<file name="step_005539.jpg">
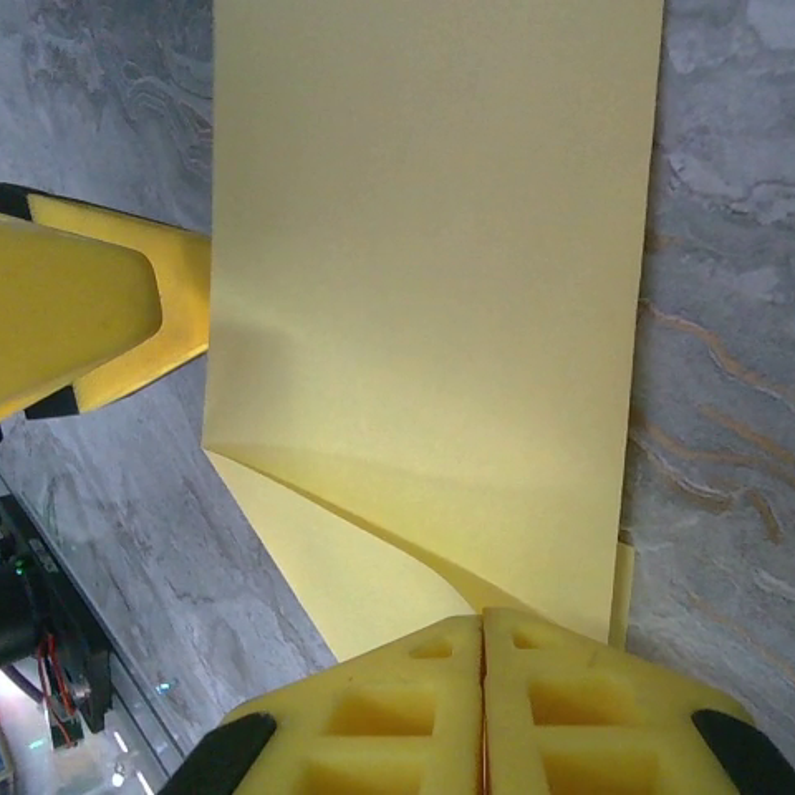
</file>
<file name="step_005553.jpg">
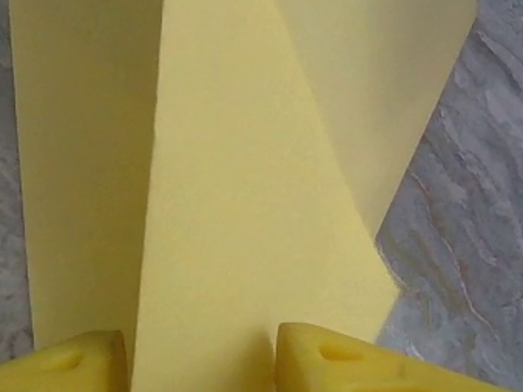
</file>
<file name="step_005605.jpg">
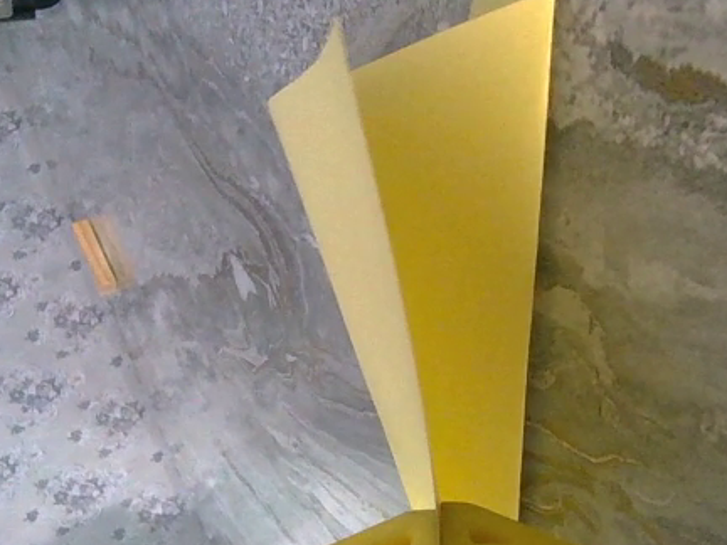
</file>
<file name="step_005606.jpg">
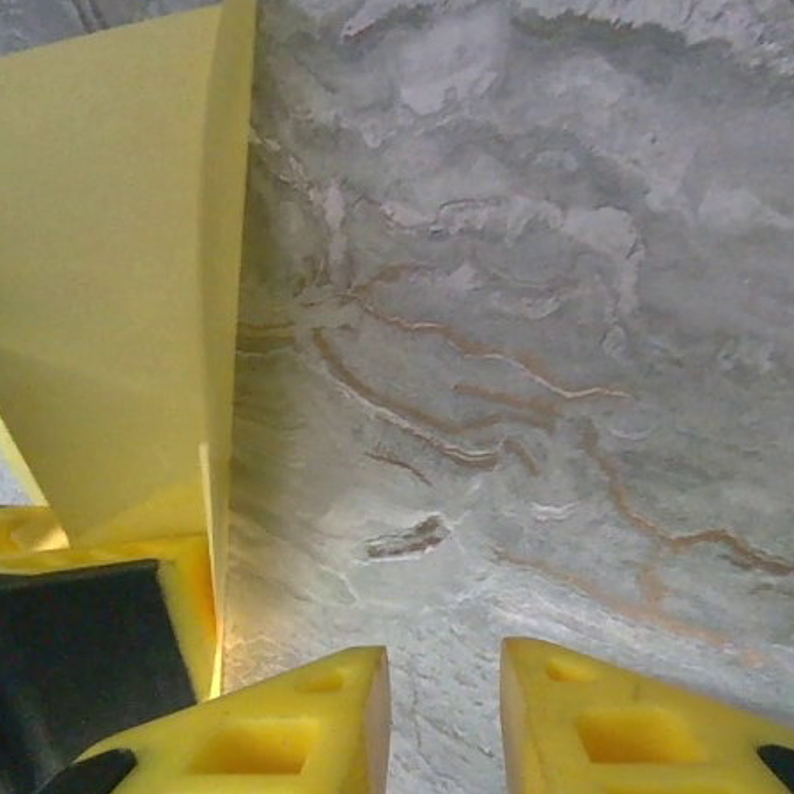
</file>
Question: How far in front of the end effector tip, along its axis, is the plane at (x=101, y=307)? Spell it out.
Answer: Ten centimetres

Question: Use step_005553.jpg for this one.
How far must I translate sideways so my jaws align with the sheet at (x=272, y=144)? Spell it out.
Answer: Right one centimetre

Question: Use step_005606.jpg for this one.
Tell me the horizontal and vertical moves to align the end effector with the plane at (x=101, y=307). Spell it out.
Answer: Left nine centimetres; up two centimetres

